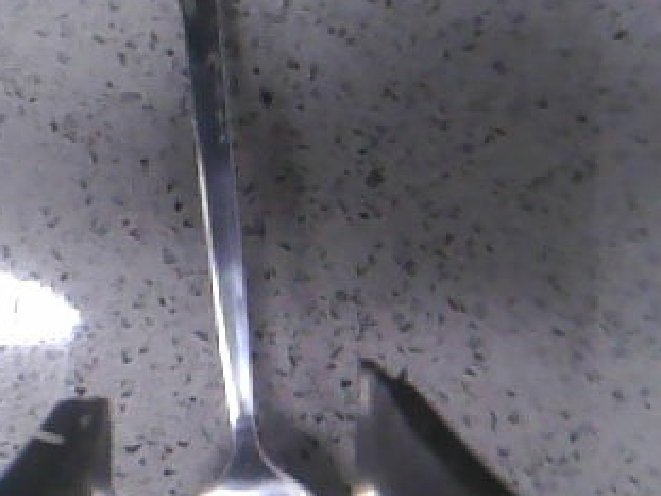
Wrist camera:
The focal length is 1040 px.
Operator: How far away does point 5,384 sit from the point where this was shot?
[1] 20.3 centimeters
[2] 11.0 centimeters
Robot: 1
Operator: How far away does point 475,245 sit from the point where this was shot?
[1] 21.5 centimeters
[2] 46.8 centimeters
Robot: 1
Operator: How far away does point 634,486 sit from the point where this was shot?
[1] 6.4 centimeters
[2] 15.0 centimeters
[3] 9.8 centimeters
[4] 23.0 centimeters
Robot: 4
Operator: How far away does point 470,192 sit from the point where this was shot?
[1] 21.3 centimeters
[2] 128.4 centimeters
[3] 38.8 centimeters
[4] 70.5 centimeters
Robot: 1
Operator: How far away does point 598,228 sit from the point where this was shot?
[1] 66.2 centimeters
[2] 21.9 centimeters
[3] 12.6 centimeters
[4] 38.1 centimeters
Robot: 2
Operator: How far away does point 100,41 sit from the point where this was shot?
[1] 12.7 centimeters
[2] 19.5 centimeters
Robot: 2
